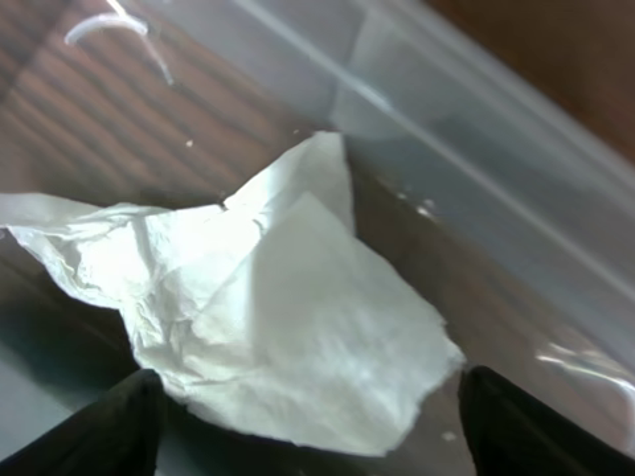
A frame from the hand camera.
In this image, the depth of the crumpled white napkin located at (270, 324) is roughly 0.146 m.
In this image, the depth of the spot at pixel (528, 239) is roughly 0.174 m.
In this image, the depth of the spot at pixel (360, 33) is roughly 0.169 m.
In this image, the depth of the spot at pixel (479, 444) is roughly 0.088 m.
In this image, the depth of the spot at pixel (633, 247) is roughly 0.177 m.
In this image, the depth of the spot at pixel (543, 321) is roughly 0.176 m.
